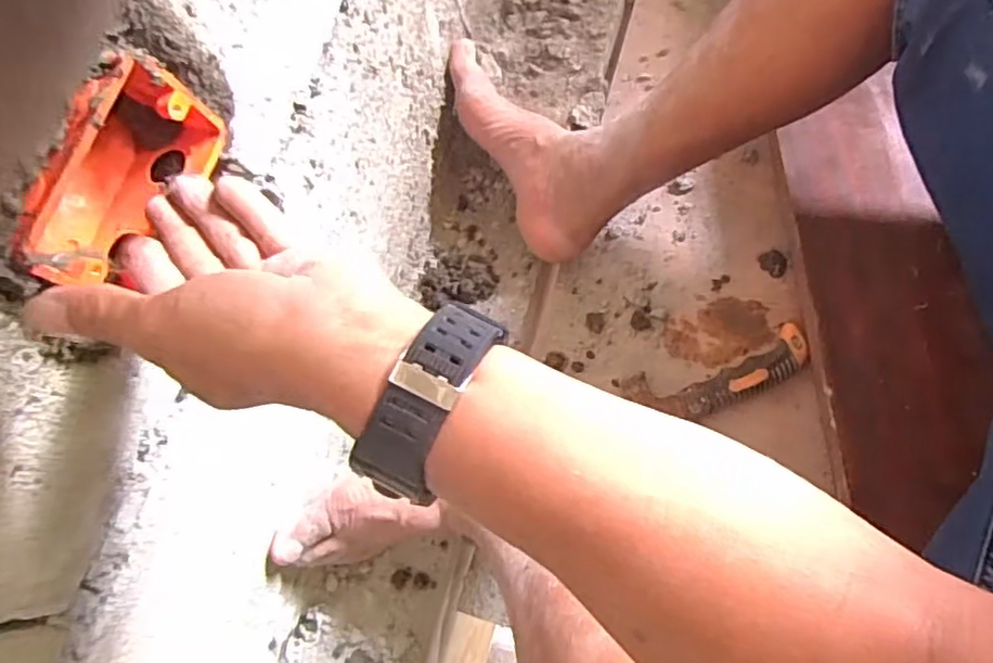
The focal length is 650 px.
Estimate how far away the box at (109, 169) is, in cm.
30.0
